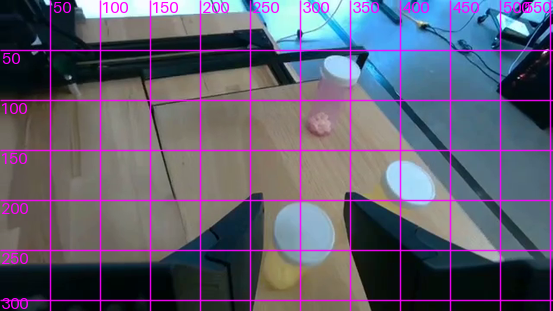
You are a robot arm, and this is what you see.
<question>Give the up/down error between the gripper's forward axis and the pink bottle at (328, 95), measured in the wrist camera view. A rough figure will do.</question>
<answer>Up: 1 inch</answer>
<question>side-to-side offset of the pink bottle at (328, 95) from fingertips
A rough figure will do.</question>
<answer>Right: 1 inch</answer>
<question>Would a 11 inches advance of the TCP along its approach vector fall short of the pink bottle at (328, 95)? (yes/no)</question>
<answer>No</answer>
